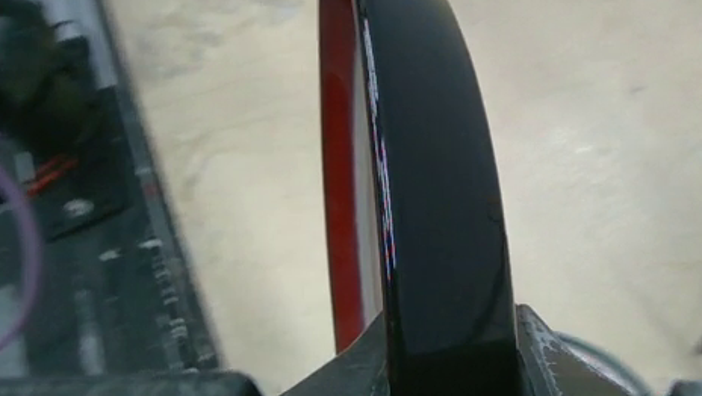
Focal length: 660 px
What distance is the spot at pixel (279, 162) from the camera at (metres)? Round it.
Looks like 0.56 m.

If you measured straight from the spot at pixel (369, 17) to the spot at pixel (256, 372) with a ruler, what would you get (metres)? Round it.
0.40 m

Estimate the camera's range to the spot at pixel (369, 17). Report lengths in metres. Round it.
It's 0.12 m away.

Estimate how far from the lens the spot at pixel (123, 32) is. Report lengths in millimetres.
It's about 671 mm away.

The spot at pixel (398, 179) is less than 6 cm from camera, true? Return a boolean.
false

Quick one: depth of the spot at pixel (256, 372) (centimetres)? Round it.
About 49 cm from the camera.

